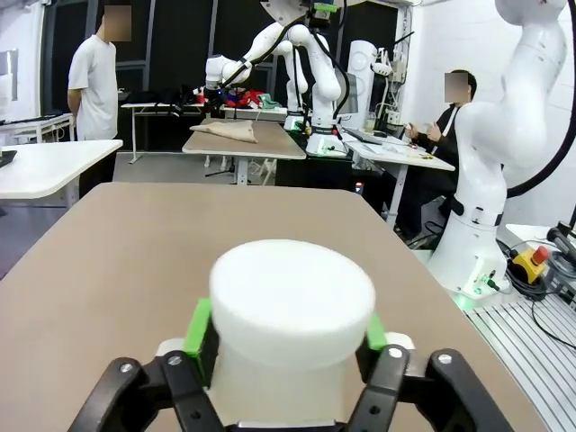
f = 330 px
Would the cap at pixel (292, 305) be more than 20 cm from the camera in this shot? no
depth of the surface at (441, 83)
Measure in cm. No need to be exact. approx. 326 cm
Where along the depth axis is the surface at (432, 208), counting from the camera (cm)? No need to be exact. approx. 248 cm
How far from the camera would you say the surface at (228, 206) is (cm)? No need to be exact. approx. 59 cm
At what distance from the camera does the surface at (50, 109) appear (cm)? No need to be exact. approx. 407 cm
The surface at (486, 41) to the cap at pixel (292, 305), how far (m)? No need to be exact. approx. 3.57 m
